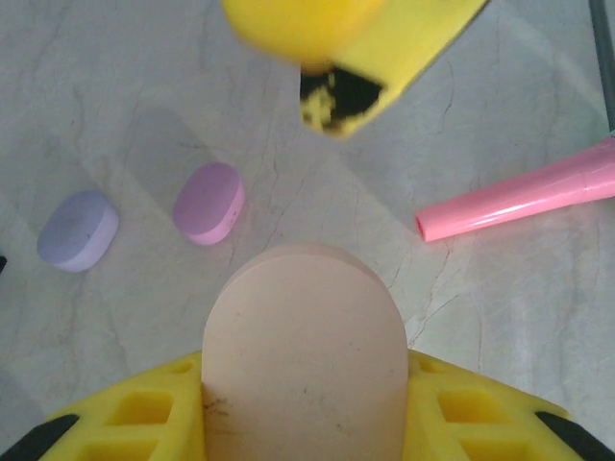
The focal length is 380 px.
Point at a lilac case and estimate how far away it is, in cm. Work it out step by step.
Location: (78, 229)
Endpoints: (55, 266), (105, 196)
Apparent span = sqrt((105 - 55)^2 + (266 - 196)^2) = 86 px
Physical span ≈ 5.8 cm
Depth = focal length * physical span / apparent span = 380 * 5.8 / 86 = 25.6 cm
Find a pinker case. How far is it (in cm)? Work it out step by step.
Location: (210, 201)
Endpoints: (189, 238), (231, 167)
Apparent span = sqrt((231 - 189)^2 + (238 - 167)^2) = 82 px
Physical span ≈ 5.8 cm
Depth = focal length * physical span / apparent span = 380 * 5.8 / 82 = 26.9 cm
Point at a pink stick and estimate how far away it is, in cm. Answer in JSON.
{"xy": [520, 201], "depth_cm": 23.7}
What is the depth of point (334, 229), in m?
0.269
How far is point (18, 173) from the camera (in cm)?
32.1
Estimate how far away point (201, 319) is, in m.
0.252
